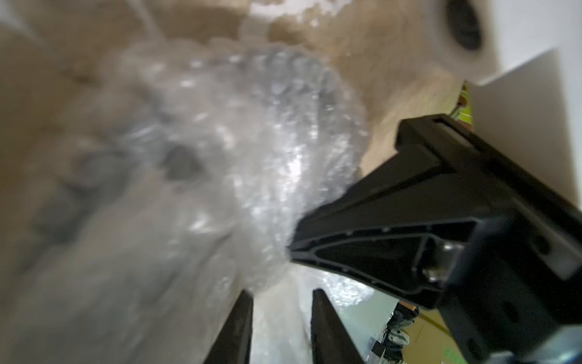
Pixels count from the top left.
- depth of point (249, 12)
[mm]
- 82 millimeters
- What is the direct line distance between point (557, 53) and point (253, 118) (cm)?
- 8.4 centimeters
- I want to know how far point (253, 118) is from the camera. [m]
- 0.078 meters
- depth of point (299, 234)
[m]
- 0.114 meters
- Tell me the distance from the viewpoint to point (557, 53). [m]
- 0.064 meters
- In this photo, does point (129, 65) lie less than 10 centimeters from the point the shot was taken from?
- yes
